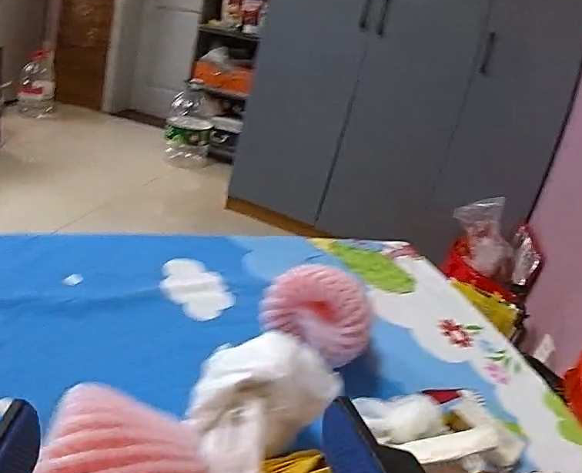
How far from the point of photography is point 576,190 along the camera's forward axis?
4.389ft

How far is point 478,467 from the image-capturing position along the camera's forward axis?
0.306 metres

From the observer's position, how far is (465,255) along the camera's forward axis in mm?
1661

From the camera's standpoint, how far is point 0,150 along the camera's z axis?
204.2 centimetres

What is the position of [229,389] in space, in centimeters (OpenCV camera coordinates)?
(-3.1, 8.0, 23.9)

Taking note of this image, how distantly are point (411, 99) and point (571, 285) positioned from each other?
2.860 feet

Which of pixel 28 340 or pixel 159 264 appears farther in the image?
pixel 159 264

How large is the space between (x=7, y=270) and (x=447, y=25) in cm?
166.2

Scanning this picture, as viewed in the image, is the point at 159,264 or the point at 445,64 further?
the point at 445,64

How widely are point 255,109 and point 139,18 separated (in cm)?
171.1

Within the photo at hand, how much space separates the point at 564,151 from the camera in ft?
5.009

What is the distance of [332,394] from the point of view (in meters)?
0.261

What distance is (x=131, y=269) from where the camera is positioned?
1.329ft

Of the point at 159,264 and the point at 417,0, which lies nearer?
the point at 159,264

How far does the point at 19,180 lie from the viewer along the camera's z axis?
1815mm

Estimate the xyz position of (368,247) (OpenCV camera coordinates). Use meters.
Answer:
(0.097, 0.012, 0.586)

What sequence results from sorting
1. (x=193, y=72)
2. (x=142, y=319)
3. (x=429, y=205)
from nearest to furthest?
(x=142, y=319), (x=429, y=205), (x=193, y=72)

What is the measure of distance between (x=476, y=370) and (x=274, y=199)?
1.608 m

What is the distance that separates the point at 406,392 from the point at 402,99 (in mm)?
1509

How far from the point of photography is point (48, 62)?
2.783 m

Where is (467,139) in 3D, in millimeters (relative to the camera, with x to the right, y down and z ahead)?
(677, -370, 1681)

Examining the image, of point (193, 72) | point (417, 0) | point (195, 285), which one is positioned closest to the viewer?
point (195, 285)

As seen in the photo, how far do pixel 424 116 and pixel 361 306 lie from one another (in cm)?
152.0
